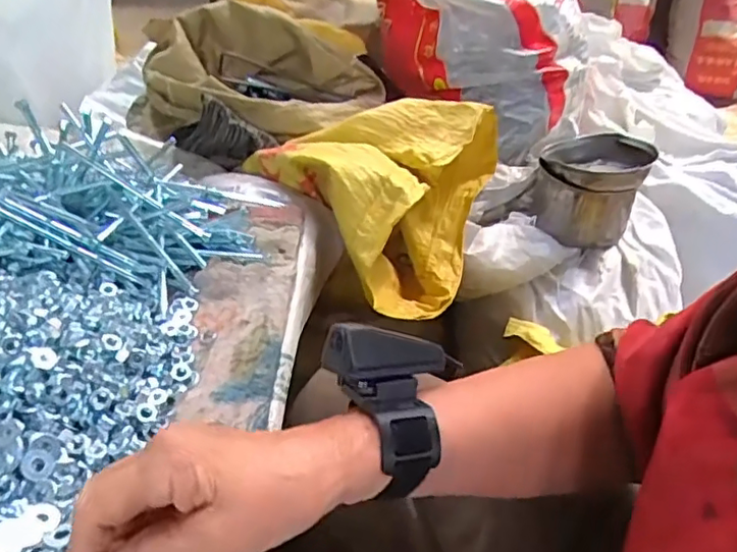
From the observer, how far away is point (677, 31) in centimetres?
243.9

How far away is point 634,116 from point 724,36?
1.584 metres

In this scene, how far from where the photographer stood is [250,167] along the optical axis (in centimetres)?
70.1

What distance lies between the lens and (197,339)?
485 mm

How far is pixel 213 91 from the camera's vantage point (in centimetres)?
71.7

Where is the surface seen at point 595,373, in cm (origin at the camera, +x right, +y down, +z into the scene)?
(13.8, 5.9, 36.9)

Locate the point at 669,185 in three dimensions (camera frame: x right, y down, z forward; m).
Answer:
(0.484, -0.145, 0.979)

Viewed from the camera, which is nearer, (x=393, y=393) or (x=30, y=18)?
(x=393, y=393)

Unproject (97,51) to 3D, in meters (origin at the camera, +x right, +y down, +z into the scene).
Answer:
(-0.507, -0.420, 1.153)

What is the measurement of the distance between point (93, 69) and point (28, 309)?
0.896 metres

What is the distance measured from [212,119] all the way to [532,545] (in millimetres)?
530

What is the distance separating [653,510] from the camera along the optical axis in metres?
0.244

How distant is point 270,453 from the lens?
302mm

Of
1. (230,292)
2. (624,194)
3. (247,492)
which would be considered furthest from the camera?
(624,194)

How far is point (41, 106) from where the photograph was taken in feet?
3.736

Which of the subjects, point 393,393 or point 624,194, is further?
point 624,194

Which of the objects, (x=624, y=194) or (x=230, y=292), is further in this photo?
(x=624, y=194)

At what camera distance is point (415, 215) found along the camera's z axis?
0.731 m

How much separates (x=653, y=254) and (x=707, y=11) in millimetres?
2048

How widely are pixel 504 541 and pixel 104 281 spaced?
373 mm

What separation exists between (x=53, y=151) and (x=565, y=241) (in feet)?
2.087

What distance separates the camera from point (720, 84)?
2.310 meters

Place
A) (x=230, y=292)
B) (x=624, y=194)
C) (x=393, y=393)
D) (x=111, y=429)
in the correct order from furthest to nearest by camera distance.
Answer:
(x=624, y=194) > (x=230, y=292) > (x=111, y=429) > (x=393, y=393)
